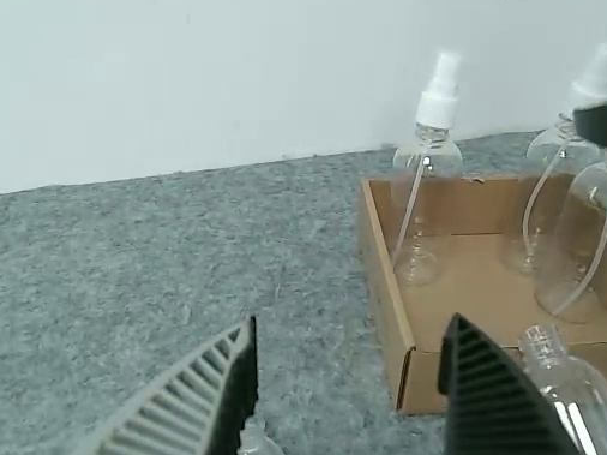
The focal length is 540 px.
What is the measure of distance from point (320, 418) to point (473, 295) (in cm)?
16.8

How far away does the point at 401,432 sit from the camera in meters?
0.344

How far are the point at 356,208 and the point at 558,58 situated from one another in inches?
12.45

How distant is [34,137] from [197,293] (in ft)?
0.887

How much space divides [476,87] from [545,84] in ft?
0.286

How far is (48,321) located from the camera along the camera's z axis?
42.4 cm

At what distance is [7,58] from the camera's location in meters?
0.519

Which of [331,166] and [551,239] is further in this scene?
[331,166]

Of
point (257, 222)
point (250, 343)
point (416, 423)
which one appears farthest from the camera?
point (257, 222)

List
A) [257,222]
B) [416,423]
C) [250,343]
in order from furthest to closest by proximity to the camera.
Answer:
[257,222] > [416,423] > [250,343]

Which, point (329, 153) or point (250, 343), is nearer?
point (250, 343)

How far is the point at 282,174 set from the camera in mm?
578

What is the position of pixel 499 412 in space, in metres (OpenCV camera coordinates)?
(0.037, 0.035, 0.101)

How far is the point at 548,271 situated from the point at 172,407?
0.389m

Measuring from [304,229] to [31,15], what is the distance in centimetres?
31.3

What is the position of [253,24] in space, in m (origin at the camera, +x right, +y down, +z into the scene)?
(-0.049, -0.202, 0.548)

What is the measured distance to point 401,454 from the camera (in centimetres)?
33.2

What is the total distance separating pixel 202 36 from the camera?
54.5 cm

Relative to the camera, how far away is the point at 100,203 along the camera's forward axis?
53.9cm

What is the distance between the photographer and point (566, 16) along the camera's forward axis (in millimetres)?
601

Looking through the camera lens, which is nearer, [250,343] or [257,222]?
[250,343]

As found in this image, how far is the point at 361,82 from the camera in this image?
0.604m

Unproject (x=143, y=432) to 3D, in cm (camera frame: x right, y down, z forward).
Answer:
(-2.7, 3.4, 9.1)
